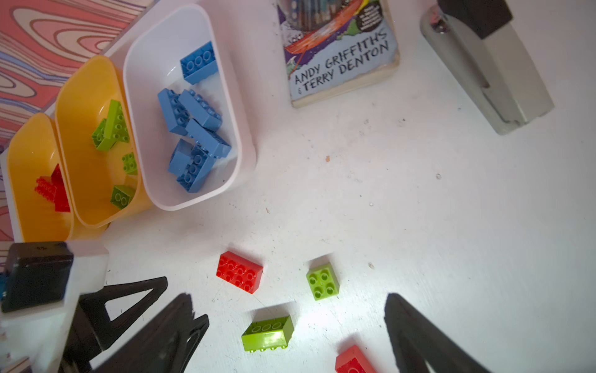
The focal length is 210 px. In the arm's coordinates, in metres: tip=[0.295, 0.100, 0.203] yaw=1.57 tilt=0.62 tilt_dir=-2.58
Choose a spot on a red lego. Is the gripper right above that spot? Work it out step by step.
Red lego: pixel (239, 271)
Where the gripper would land: (335, 233)
Offset right in the picture ≈ -0.130 m
Offset up in the picture ≈ -0.052 m
Picture right, in the arm's axes = (cos(yaw), sin(yaw)) = (cos(1.57), sin(1.57)) = (0.001, 1.000)
Picture up, in the arm's axes = (-sin(yaw), cos(yaw)) = (-1.000, 0.001)
Move = offset right × picture right + offset up × picture up = -0.130 × (0.001, 1.000) + (-0.052) × (-1.000, 0.001) = (0.052, -0.130) m
Target = tip + move = (0.295, 0.100) + (0.052, -0.130) = (0.347, -0.030) m
Distance to move = √(0.052² + (-0.130)²) = 0.140 m
Lined up (within 0.02 m)? 0.140 ≥ 0.02, so no
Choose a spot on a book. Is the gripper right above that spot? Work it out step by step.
Book: pixel (338, 36)
Where the gripper would land: (335, 233)
Offset right in the picture ≈ 0.011 m
Offset up in the picture ≈ 0.226 m
Picture right, in the arm's axes = (cos(yaw), sin(yaw)) = (cos(1.57), sin(1.57)) = (0.001, 1.000)
Picture up, in the arm's axes = (-sin(yaw), cos(yaw)) = (-1.000, 0.001)
Move = offset right × picture right + offset up × picture up = 0.011 × (0.001, 1.000) + 0.226 × (-1.000, 0.001) = (-0.226, 0.011) m
Target = tip + move = (0.295, 0.100) + (-0.226, 0.011) = (0.069, 0.111) m
Distance to move = √((-0.226)² + 0.011²) = 0.226 m
Lined up (within 0.02 m)? 0.226 ≥ 0.02, so no
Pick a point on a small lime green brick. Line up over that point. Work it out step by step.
Small lime green brick: pixel (265, 334)
Where the gripper would land: (335, 233)
Offset right in the picture ≈ -0.085 m
Offset up in the picture ≈ -0.120 m
Picture right, in the arm's axes = (cos(yaw), sin(yaw)) = (cos(1.57), sin(1.57)) = (0.001, 1.000)
Picture up, in the arm's axes = (-sin(yaw), cos(yaw)) = (-1.000, 0.001)
Move = offset right × picture right + offset up × picture up = -0.085 × (0.001, 1.000) + (-0.120) × (-1.000, 0.001) = (0.120, -0.085) m
Target = tip + move = (0.295, 0.100) + (0.120, -0.085) = (0.415, 0.015) m
Distance to move = √(0.120² + (-0.085)²) = 0.147 m
Already lined up (within 0.02 m)? 0.147 ≥ 0.02, so no
